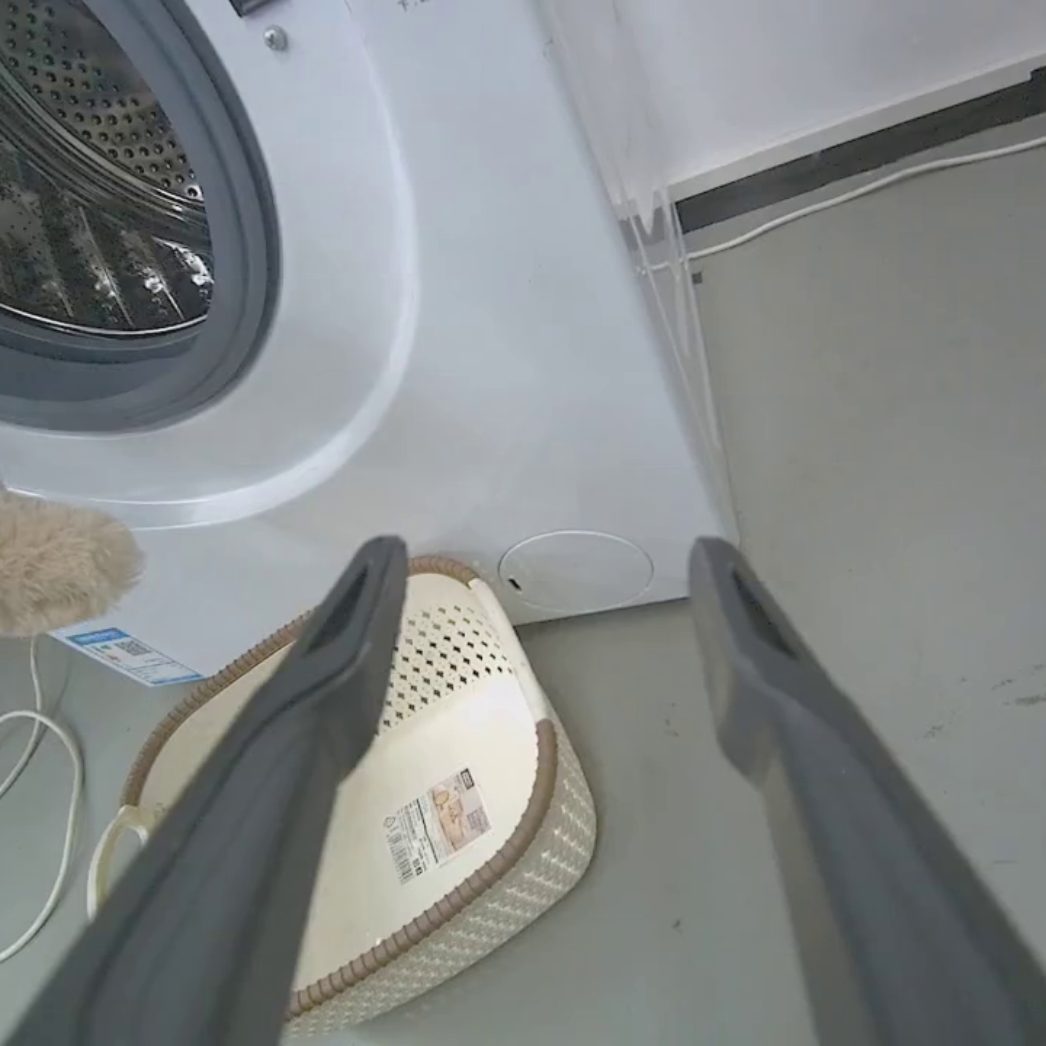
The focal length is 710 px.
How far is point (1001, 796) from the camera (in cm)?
45.9
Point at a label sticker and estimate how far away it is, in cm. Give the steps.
Location: (436, 825)
Opposite edges: (390, 855), (481, 796)
Apparent size = √((481 − 390)² + (855 − 796)²) = 108 px
True size ≈ 9.2 cm
Distance = focal length × true size ÷ apparent size = 710 × 9.2 ÷ 108 = 60.5 cm
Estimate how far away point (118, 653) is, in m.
0.707
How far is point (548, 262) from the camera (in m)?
0.344
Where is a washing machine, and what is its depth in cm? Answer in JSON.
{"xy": [288, 215], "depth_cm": 35.7}
